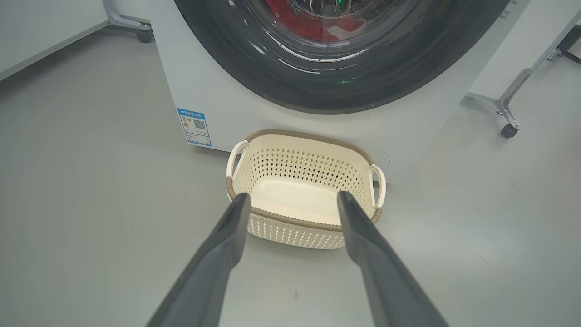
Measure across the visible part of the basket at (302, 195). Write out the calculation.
Actual size ≈ 23.8 cm
Edge pixels: (293, 245), (314, 135)
Size in the image = √((314 - 293)² + (245 - 135)²) = 112 px
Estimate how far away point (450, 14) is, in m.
0.282
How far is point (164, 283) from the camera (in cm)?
39.2
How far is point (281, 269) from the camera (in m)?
0.439
